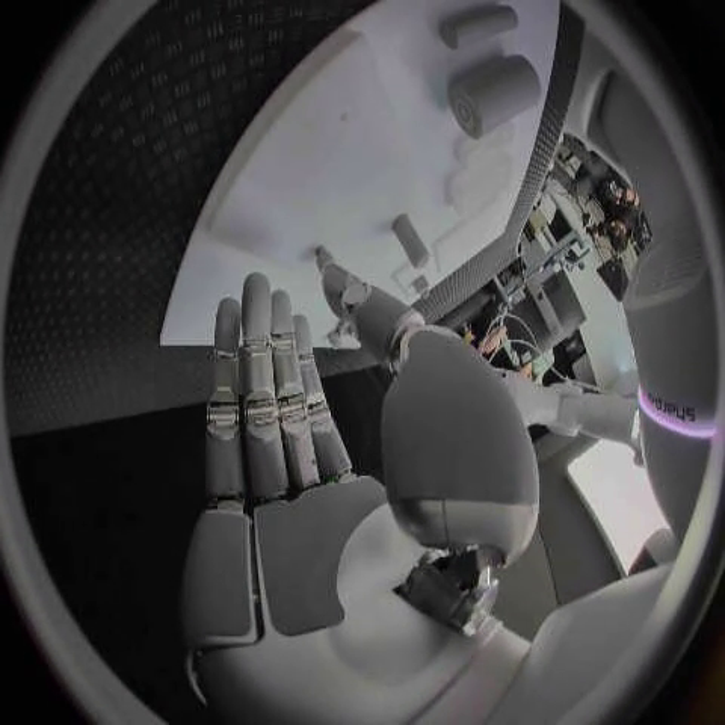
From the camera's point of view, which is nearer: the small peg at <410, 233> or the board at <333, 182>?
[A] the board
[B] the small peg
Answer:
A
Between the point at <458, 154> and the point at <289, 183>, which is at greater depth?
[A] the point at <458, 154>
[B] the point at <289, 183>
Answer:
A
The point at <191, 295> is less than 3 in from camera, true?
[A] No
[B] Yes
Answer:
A
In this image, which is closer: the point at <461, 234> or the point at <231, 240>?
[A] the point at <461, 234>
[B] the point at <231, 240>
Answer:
B
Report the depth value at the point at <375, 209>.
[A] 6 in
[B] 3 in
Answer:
A
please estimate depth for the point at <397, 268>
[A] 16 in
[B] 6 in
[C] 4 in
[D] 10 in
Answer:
D
